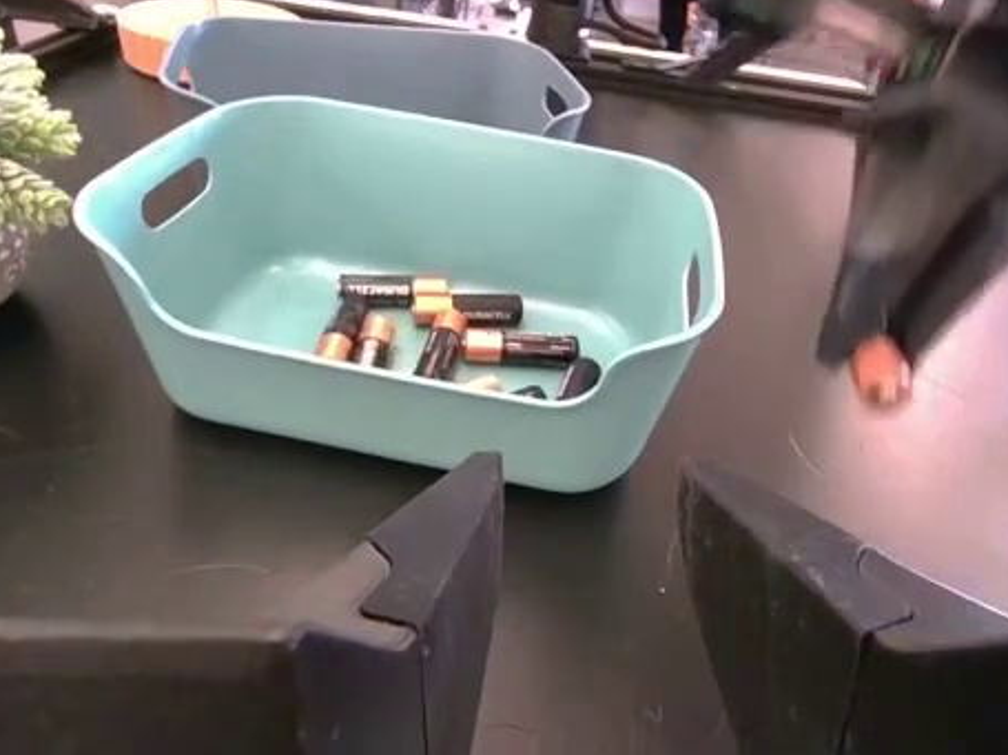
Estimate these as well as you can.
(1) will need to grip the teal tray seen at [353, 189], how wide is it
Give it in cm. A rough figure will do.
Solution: Best guess: 22 cm.
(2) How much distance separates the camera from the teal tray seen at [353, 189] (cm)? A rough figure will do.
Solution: Estimated at 36 cm.
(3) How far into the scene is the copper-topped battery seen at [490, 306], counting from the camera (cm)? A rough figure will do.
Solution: That's 35 cm.
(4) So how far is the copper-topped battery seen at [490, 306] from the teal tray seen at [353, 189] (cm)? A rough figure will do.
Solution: Estimated: 9 cm.
